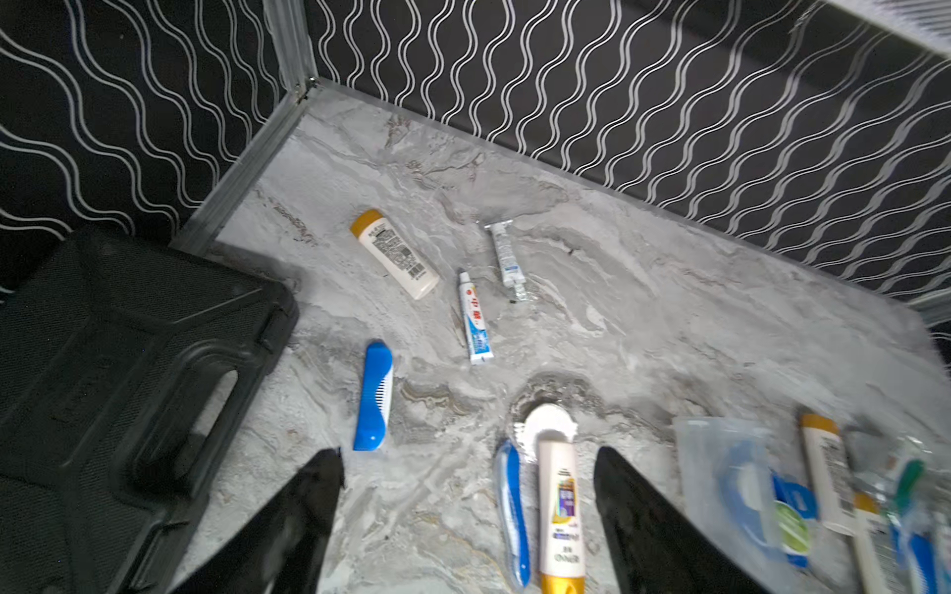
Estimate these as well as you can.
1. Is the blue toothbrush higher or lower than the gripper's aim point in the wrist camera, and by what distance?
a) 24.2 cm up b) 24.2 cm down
b) 24.2 cm down
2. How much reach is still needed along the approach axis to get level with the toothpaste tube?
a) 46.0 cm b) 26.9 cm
b) 26.9 cm
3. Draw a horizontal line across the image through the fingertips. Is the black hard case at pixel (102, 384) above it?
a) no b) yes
b) yes
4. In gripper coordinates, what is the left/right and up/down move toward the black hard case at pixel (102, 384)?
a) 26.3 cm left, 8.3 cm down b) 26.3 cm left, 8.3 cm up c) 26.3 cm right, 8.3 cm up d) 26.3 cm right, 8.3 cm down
a) 26.3 cm left, 8.3 cm down
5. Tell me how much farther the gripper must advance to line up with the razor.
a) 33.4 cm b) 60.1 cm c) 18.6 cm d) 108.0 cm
a) 33.4 cm
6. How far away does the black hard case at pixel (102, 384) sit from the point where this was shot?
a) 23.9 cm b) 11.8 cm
a) 23.9 cm
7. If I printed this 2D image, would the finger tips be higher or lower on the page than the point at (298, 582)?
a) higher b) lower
a) higher
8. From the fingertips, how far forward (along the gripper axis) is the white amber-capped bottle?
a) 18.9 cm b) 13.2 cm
b) 13.2 cm
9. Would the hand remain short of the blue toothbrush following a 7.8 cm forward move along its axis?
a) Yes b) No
a) Yes
